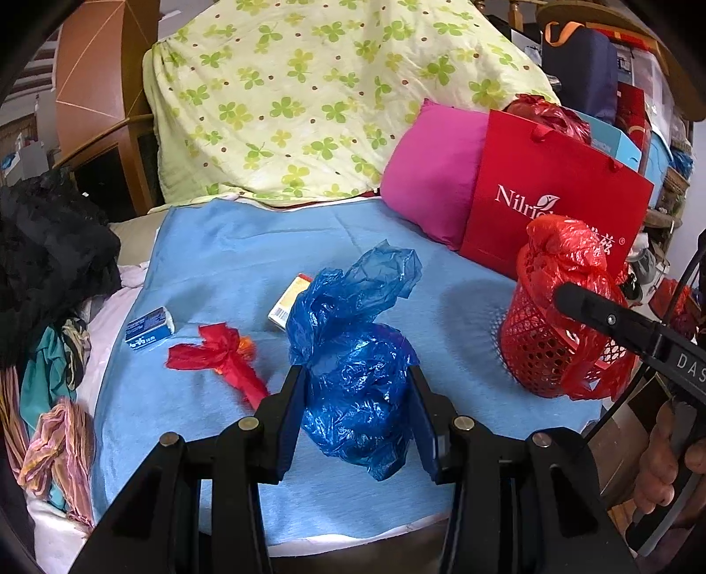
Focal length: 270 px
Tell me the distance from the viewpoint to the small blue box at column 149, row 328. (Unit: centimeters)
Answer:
Its depth is about 35.4 cm.
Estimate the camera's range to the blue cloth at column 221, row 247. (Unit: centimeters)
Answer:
Roughly 61.6 cm.
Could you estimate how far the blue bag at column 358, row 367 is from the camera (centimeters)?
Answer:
The blue bag at column 358, row 367 sits about 11.0 cm away.
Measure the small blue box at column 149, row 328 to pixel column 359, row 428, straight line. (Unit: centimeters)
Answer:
Straight line: 41.9 cm.
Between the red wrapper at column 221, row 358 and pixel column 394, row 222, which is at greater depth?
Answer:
Pixel column 394, row 222 sits farther back.
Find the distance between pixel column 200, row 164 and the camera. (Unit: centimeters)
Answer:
Its depth is about 84.7 cm.
